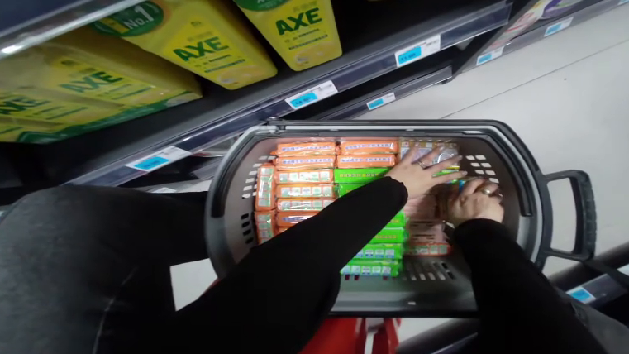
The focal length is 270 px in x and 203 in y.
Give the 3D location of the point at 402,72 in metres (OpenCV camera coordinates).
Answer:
(0.217, -0.342, 0.595)

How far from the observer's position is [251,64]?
0.328 metres

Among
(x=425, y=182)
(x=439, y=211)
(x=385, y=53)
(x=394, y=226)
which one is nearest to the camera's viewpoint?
(x=385, y=53)

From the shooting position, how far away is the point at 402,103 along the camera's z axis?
0.731 metres

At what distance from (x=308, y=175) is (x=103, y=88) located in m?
0.304

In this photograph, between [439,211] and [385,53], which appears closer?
[385,53]

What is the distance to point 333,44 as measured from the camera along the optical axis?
31.7cm

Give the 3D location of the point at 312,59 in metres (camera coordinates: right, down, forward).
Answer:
(-0.003, -0.209, 0.339)

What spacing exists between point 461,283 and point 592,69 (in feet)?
2.850

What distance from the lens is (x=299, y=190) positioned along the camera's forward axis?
0.502 meters

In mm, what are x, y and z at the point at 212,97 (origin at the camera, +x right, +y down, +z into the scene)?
(-149, -158, 412)

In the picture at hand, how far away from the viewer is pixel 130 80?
12.19 inches

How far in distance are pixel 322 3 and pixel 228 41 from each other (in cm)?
10.7

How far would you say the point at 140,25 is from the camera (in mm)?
214

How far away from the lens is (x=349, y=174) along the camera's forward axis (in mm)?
479

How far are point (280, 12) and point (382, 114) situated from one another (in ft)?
1.830

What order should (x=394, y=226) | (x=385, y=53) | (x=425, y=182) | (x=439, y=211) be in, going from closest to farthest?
(x=385, y=53), (x=425, y=182), (x=394, y=226), (x=439, y=211)

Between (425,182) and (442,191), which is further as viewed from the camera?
(442,191)

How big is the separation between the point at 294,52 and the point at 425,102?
0.553 metres

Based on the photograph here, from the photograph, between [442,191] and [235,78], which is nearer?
[235,78]

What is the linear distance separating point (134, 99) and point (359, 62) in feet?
0.977

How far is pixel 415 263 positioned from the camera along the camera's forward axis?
0.517 m

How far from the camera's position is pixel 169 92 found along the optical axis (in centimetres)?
36.7
